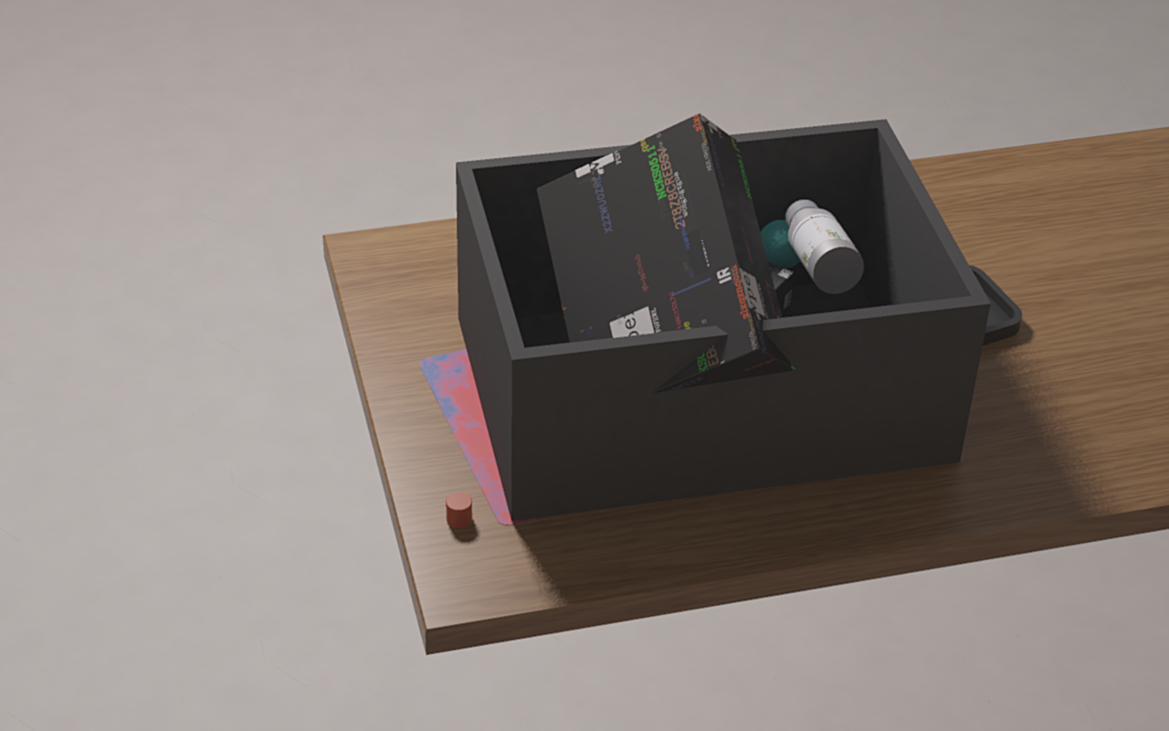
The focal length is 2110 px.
* **the surface at (959,230) distance from viewpoint (cm):** 201
* **distance between the box at (667,250) and the ball at (778,245) (cm):** 19
* **the bottle at (823,248)–the cylinder at (458,510) distance (cm):** 37
* **measured depth of the box at (667,250) (cm):** 166
* **the bottle at (823,248) range from camera (cm):** 173
* **depth reading for the surface at (496,225) (cm):** 181
* **3D distance between the surface at (753,407) and the surface at (866,267) (cm):** 30
